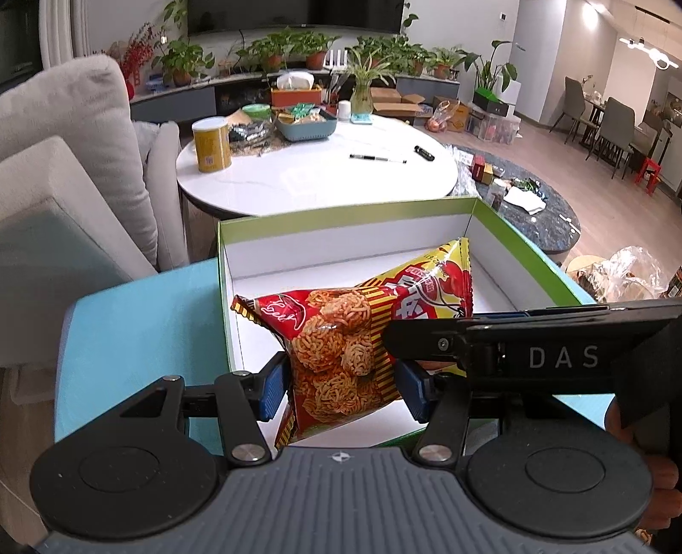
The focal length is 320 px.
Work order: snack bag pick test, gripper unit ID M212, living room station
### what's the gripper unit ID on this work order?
The gripper unit ID is M212.

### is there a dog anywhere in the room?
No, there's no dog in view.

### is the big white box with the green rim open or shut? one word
Open

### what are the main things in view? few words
Gripper, snack bag, box, tables, armchair, plants

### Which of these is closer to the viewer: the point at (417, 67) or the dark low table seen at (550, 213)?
the dark low table seen at (550, 213)

